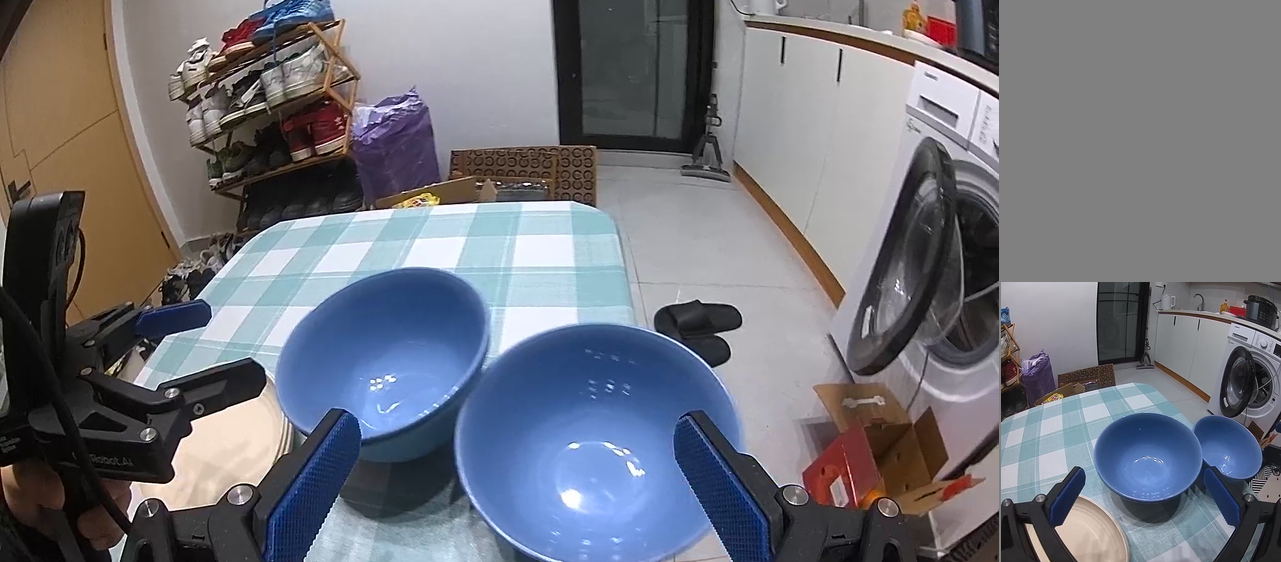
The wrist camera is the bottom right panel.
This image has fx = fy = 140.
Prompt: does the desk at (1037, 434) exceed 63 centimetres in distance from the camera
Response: nope

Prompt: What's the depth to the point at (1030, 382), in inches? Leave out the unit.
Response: 26.0

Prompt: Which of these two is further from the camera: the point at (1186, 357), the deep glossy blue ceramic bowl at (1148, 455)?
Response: point at (1186, 357)

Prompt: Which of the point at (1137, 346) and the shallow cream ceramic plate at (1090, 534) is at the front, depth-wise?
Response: shallow cream ceramic plate at (1090, 534)

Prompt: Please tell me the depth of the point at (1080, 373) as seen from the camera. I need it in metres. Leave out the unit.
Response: 1.053

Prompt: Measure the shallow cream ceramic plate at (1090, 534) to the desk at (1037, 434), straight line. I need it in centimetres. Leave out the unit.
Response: 32.0

